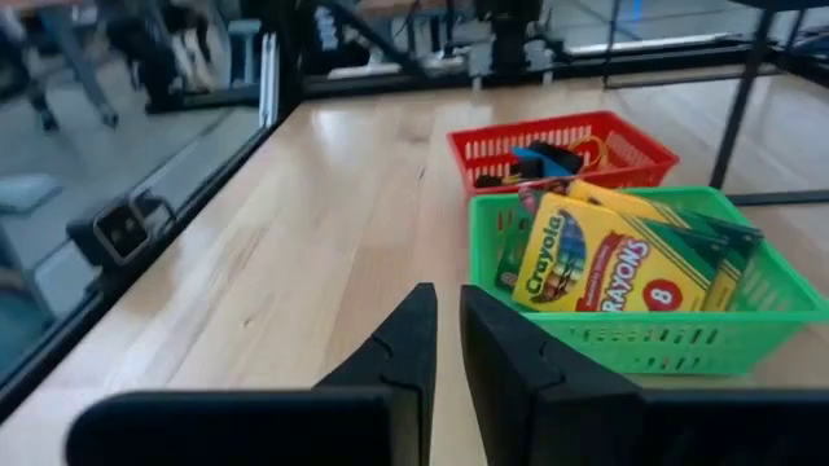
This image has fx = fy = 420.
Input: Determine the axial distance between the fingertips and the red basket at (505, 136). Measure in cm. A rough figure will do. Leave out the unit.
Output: 29
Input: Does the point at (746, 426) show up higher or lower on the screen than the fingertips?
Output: Lower.
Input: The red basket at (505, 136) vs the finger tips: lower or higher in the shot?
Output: Higher.
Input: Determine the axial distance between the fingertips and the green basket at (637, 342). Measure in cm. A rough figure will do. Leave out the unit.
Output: 8
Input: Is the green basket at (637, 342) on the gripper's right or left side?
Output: right
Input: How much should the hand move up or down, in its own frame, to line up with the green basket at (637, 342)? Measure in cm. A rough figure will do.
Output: 7 down
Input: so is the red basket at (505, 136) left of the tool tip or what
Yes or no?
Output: No.
